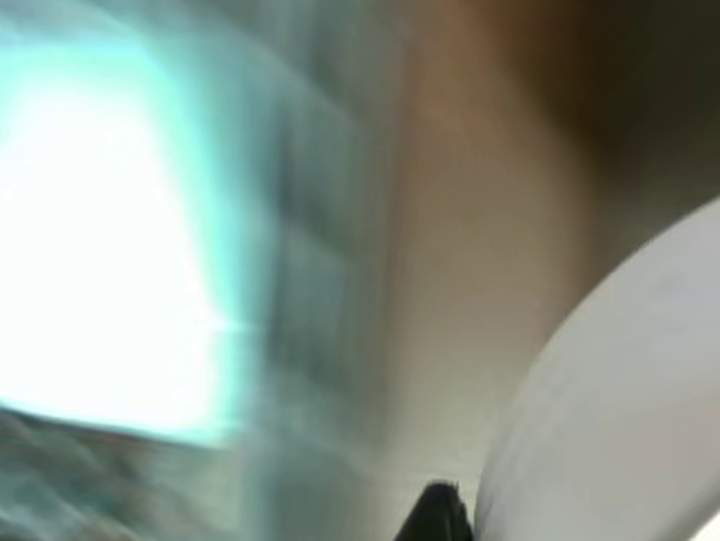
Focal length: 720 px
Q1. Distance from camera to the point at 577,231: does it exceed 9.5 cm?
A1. yes

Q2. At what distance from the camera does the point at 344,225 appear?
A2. approximately 25.5 cm

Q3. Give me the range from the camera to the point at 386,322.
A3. approximately 25.5 cm

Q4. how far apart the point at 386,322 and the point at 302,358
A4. approximately 3.3 cm

